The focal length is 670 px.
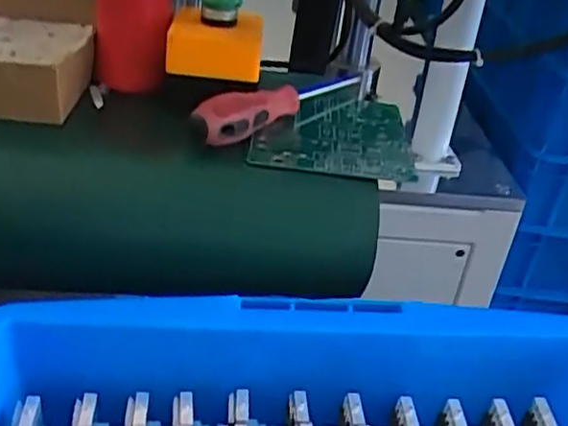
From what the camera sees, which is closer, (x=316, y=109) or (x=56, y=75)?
(x=56, y=75)

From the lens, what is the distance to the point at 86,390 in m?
0.42

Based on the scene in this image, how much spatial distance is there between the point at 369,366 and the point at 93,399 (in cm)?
17.4

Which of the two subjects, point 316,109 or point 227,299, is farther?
point 316,109

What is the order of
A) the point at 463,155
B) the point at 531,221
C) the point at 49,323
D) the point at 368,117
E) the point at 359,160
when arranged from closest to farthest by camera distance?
the point at 49,323, the point at 359,160, the point at 368,117, the point at 463,155, the point at 531,221

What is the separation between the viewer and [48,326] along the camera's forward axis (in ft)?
1.34

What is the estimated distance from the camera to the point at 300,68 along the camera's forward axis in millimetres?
657

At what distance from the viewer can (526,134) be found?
92.3 centimetres

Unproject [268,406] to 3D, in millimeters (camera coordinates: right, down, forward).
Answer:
(-10, 124, 432)

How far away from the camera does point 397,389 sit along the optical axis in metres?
0.44

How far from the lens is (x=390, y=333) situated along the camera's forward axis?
1.414 ft

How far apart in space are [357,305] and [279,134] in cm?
14.7

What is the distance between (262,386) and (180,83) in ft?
0.79

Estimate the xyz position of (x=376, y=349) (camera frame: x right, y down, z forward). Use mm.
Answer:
(59, 88, 431)

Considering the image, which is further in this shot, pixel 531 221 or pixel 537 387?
pixel 531 221

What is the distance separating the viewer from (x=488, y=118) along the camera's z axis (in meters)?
0.90

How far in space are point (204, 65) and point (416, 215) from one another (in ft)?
0.96

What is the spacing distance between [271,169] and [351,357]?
0.14m

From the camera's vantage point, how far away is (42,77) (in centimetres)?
46.4

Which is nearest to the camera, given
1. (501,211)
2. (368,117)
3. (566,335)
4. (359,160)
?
(566,335)

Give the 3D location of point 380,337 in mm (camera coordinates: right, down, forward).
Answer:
(62, 80, 430)

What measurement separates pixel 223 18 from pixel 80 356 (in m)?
0.29

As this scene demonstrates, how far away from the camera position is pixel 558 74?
2.741 ft
